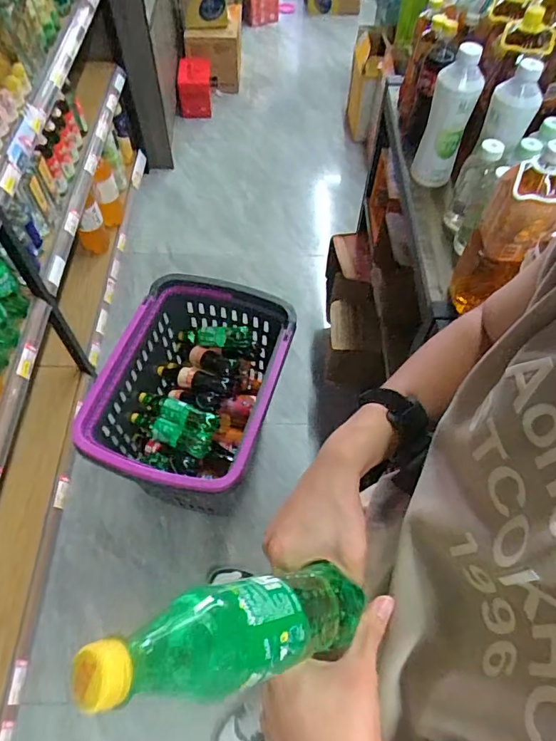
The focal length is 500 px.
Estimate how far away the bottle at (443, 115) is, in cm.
107.7
